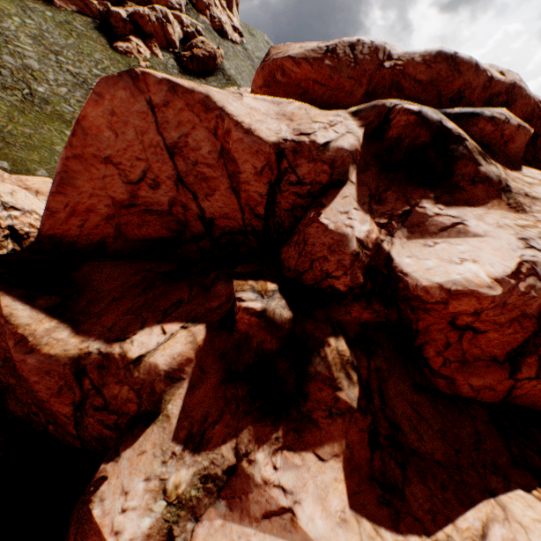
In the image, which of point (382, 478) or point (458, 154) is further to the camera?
point (458, 154)

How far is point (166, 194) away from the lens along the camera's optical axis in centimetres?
1911

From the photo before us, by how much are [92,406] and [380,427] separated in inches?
521

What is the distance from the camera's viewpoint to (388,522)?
394 inches

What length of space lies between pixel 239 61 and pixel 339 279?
70847mm

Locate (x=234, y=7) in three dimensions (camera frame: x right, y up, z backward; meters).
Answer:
(-9.80, 72.72, -79.12)

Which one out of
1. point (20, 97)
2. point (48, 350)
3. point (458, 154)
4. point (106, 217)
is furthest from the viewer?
point (20, 97)

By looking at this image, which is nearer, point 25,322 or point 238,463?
point 238,463

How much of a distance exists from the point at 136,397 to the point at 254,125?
16174mm

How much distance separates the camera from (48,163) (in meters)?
29.4

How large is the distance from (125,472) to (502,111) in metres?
30.3

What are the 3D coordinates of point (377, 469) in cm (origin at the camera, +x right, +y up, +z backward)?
(435, -807, -1127)

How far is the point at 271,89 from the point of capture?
26.1 meters

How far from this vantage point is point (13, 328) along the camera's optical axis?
44.1ft

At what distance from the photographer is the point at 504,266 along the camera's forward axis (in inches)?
491

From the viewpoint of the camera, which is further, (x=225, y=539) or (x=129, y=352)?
(x=129, y=352)

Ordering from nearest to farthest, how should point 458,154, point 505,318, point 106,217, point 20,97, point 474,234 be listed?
1. point 505,318
2. point 474,234
3. point 458,154
4. point 106,217
5. point 20,97

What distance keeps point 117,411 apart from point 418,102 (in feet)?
93.1

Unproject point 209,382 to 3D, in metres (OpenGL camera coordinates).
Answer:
(-3.00, -5.53, -13.84)

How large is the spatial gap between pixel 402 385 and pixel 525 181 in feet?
50.6

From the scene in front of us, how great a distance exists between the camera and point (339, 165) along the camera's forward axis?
1691cm

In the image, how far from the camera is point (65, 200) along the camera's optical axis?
1797 centimetres

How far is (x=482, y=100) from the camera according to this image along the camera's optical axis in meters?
21.1
